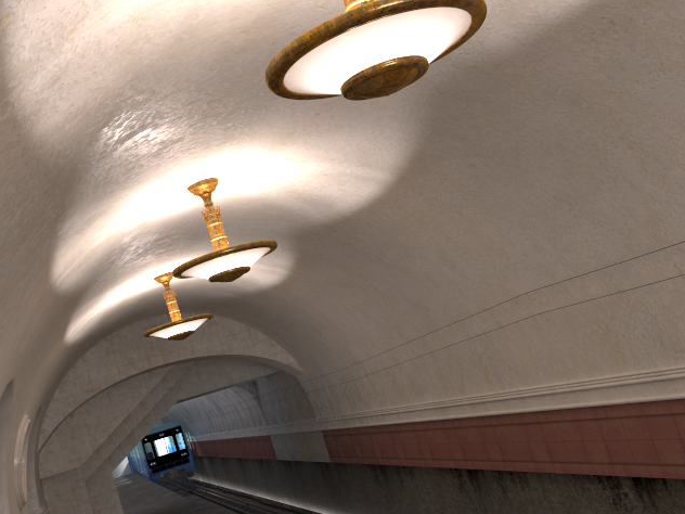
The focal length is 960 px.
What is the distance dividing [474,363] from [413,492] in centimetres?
457

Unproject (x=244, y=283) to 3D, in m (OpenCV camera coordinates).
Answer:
(-1.53, 0.42, 14.94)

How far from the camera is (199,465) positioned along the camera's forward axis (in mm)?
43807

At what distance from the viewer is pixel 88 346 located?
55.4 ft

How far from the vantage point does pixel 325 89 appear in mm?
4323

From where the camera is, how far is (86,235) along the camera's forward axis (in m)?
8.21

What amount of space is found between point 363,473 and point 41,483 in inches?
248

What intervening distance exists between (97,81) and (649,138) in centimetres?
362

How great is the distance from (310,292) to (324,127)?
641 centimetres

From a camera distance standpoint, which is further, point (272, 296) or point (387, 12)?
point (272, 296)

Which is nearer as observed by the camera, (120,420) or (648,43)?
(648,43)

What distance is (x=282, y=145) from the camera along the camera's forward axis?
27.3ft

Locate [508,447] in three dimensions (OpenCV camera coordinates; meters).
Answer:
(1.91, 2.19, 11.05)

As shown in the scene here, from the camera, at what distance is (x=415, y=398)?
533 inches

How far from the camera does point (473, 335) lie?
1095 cm

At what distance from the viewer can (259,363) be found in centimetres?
2090

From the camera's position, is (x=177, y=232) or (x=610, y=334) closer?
(x=610, y=334)

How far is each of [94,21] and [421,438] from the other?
1046cm

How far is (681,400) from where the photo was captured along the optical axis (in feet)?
25.4

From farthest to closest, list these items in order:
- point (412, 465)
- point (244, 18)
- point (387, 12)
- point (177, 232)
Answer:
point (412, 465) > point (177, 232) > point (244, 18) > point (387, 12)

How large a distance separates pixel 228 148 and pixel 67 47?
150 inches

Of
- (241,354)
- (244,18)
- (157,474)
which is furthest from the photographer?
(157,474)

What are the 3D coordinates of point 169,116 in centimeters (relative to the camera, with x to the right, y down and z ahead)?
(-118, -95, 655)
